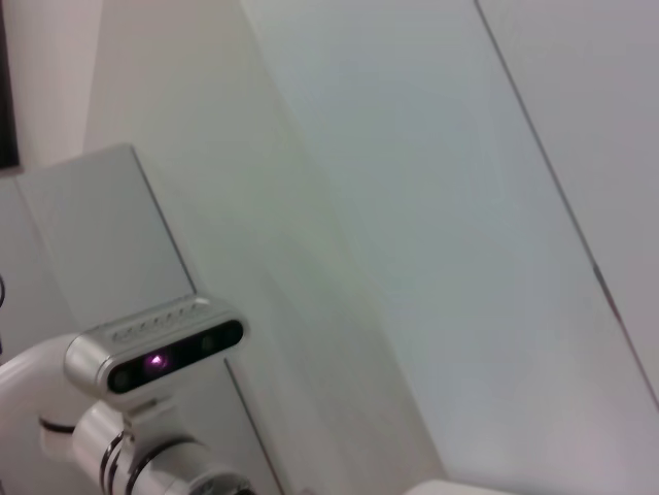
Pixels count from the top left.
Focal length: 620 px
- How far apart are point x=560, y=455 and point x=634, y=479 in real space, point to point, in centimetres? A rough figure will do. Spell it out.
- nine centimetres
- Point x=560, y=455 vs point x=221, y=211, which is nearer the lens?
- point x=560, y=455
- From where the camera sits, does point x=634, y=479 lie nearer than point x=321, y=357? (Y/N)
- Y
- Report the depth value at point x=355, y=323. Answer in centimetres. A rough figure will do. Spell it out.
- one hundred fourteen centimetres
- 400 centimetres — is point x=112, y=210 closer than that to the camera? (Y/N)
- Y
